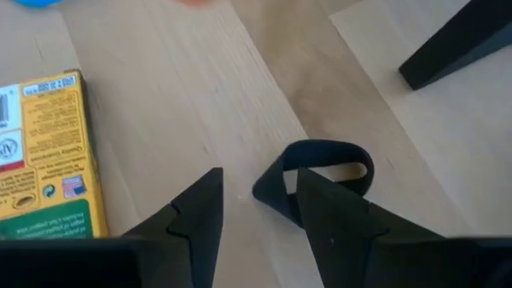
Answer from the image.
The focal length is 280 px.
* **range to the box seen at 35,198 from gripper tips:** 103 mm
